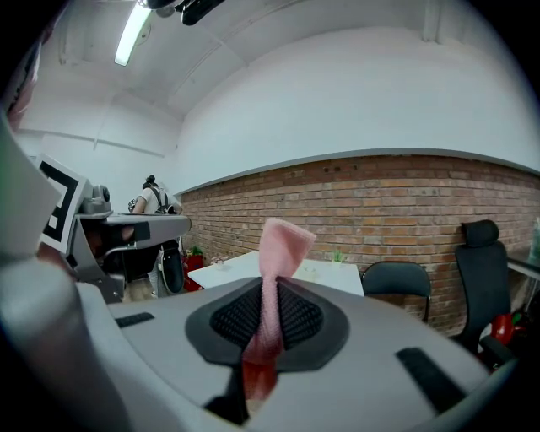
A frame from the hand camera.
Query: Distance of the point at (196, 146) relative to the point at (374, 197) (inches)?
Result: 80.9 in
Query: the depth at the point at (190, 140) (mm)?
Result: 1661 mm
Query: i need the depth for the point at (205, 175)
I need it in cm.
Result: 131.4 cm
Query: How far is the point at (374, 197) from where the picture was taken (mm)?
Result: 652 mm
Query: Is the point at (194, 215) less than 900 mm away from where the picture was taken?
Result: Nope
